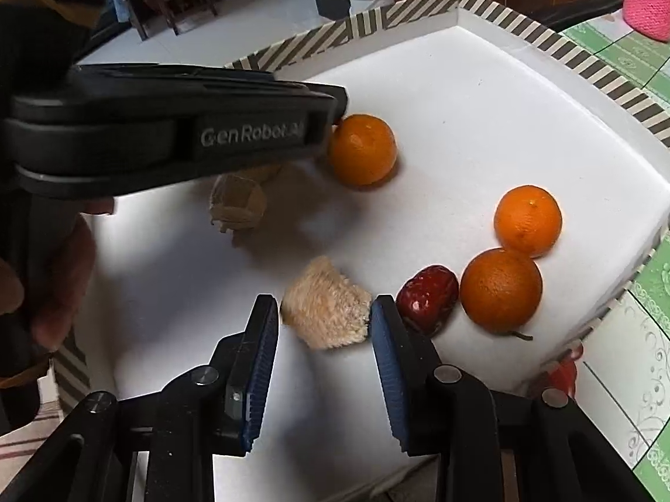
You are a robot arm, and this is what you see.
Determine whether the beige chunk at (330, 310) is wider than 2.9 inches. -> No.
What's the camera's distance to the wrinkled red date, in inches? -> 4.9
What's the depth of the orange at (502, 284) in this frame, in inches? -> 4.3
